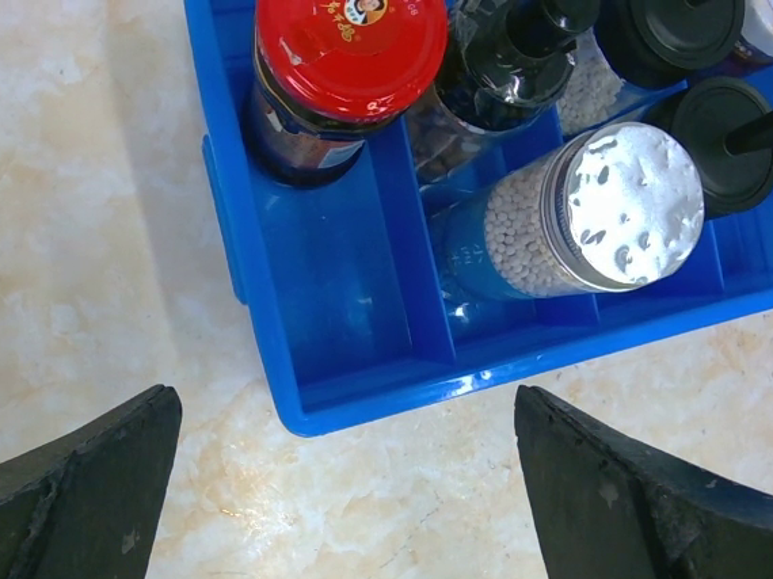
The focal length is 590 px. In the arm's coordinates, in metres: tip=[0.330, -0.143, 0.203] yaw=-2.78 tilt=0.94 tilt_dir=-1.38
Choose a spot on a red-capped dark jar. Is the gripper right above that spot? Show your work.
Red-capped dark jar: pixel (349, 53)
Going straight down, the gripper lands at: (291, 382)
Offset right in the image ≈ 0.010 m
Offset up in the image ≈ 0.112 m
Image right, in the arm's axes = (cos(yaw), sin(yaw)) = (cos(-2.78), sin(-2.78)) = (-0.935, -0.354)
Image up, in the arm's axes = (-sin(yaw), cos(yaw)) = (0.354, -0.935)
Move = offset right × image right + offset up × image up = 0.010 × (-0.935, -0.354) + 0.112 × (0.354, -0.935) = (0.030, -0.108) m
Goal = tip + move = (0.330, -0.143) + (0.030, -0.108) = (0.360, -0.251) m
Distance to move = √(0.030² + (-0.108)²) = 0.112 m
Lined up (within 0.02 m)? 0.112 ≥ 0.02, so no
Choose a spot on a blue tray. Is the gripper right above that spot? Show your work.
Blue tray: pixel (372, 351)
Going straight down, the gripper lands at: (291, 382)
Offset right in the image ≈ 0.058 m
Offset up in the image ≈ 0.014 m
Image right, in the arm's axes = (cos(yaw), sin(yaw)) = (cos(-2.78), sin(-2.78)) = (-0.935, -0.354)
Image up, in the arm's axes = (-sin(yaw), cos(yaw)) = (0.354, -0.935)
Move = offset right × image right + offset up × image up = 0.058 × (-0.935, -0.354) + 0.014 × (0.354, -0.935) = (-0.049, -0.034) m
Goal = tip + move = (0.330, -0.143) + (-0.049, -0.034) = (0.281, -0.177) m
Distance to move = √((-0.049)² + (-0.034)²) = 0.060 m
Lined up (within 0.02 m)? 0.060 ≥ 0.02, so no
